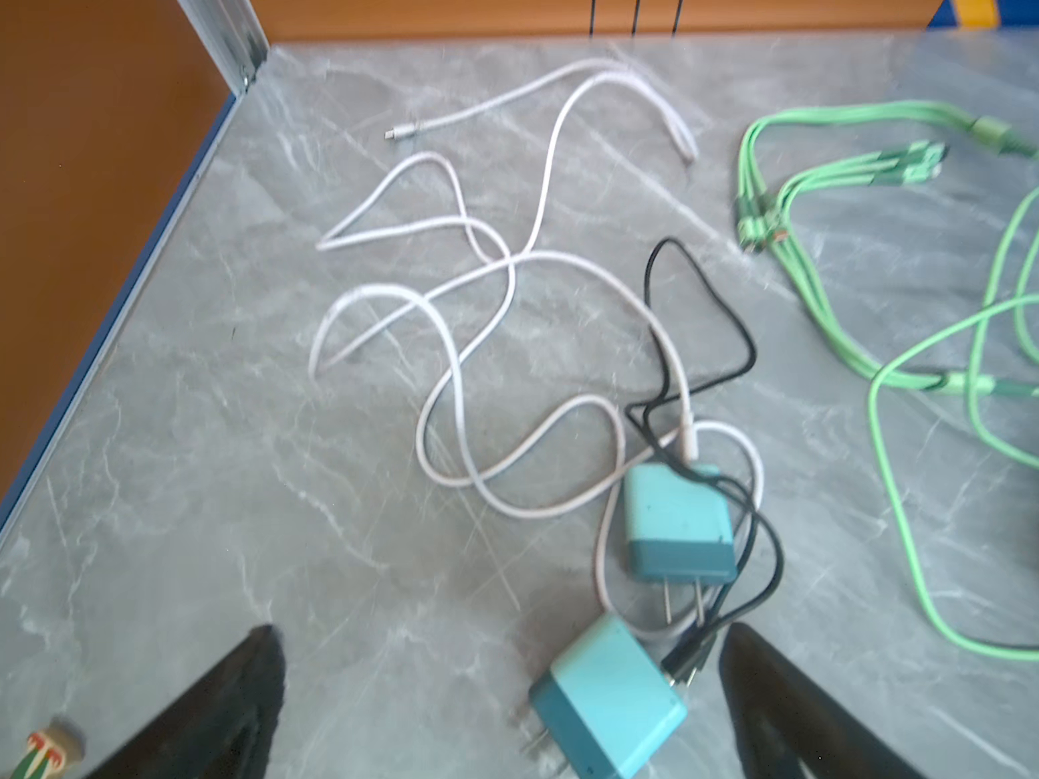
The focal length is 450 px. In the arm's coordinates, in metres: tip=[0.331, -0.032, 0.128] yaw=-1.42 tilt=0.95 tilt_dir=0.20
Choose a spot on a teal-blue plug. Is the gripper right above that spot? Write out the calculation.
Teal-blue plug: at (606, 703)
Where the gripper would land: (523, 646)
Gap right in the image: about 0.030 m
Gap up in the image: about -0.018 m
Image right, in the arm's axes = (cos(yaw), sin(yaw)) = (cos(-1.42), sin(-1.42)) = (0.150, -0.989)
Image up, in the arm's axes = (-sin(yaw), cos(yaw)) = (0.989, 0.150)
Move = gap right * image right + gap up * image up = 0.030 * (0.150, -0.989) + (-0.018) * (0.989, 0.150) = (-0.013, -0.032) m
Target = tip + move = (0.331, -0.032) + (-0.013, -0.032) = (0.318, -0.064) m
Distance to move = sqrt((-0.013)^2 + (-0.032)^2) = 0.035 m
Lined up (within 0.02 m)? 0.035 >= 0.02, so no
